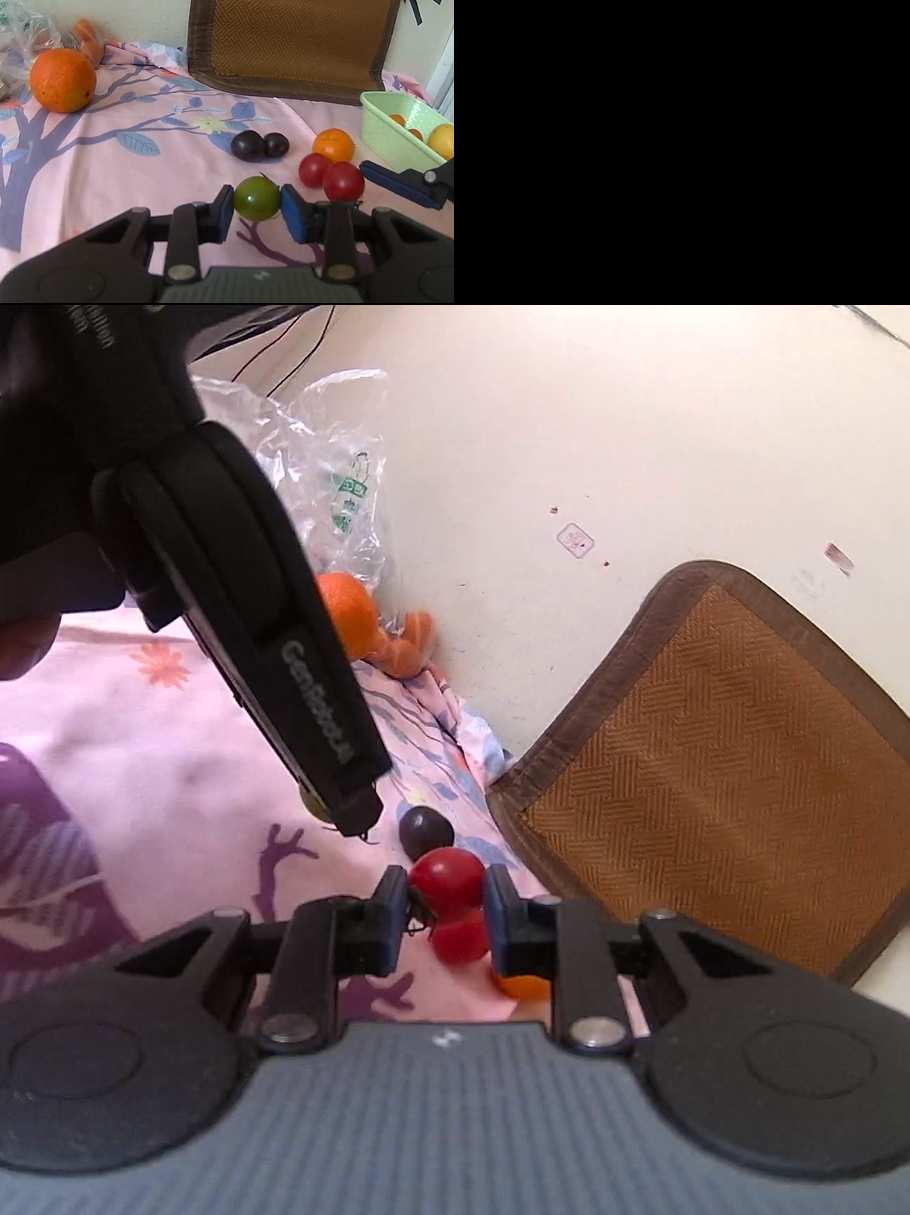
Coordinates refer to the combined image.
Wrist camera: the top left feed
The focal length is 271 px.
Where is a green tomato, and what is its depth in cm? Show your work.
Position in the image: (257, 198)
Opposite edges: (255, 222), (258, 175)
Size in the image = √((258 − 255)² + (222 − 175)²) = 47 px
Actual size ≈ 2.7 cm
Distance from the camera = focal length × actual size / size in the image = 271 × 2.7 / 47 = 15.6 cm
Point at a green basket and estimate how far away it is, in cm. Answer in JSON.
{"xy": [389, 133], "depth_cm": 28.2}
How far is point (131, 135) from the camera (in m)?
0.22
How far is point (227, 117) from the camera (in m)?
0.29
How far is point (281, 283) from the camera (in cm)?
5.4
